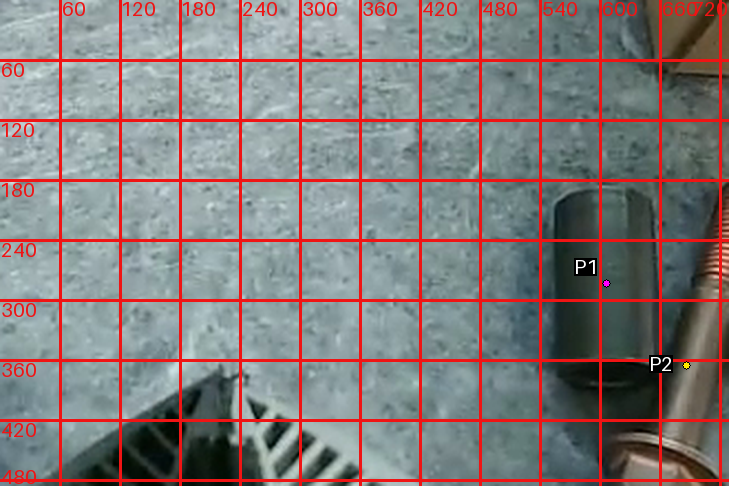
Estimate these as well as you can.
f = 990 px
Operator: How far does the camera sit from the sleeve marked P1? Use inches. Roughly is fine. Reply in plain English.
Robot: 7 inches or so.
